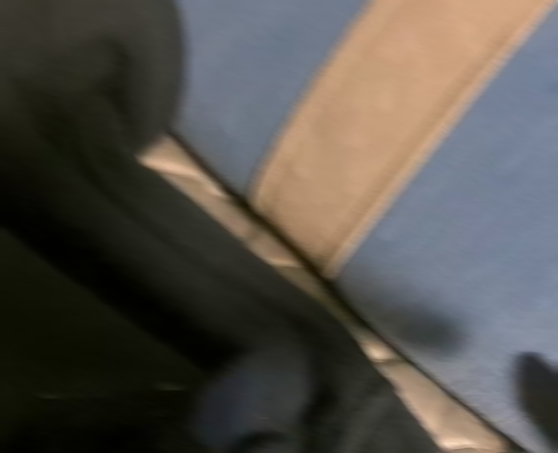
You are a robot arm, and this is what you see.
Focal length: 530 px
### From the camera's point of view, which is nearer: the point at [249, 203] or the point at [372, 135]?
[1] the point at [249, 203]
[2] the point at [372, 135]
[2]

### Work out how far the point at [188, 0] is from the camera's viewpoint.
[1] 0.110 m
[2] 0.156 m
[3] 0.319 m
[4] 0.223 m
[4]

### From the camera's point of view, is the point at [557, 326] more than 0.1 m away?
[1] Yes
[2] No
[1]

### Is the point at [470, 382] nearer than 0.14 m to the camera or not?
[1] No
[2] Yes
[1]

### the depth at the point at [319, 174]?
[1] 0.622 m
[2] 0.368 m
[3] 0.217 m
[3]

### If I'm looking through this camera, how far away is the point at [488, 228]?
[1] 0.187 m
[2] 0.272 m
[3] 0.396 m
[1]

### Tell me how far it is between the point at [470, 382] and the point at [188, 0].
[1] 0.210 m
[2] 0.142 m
[1]

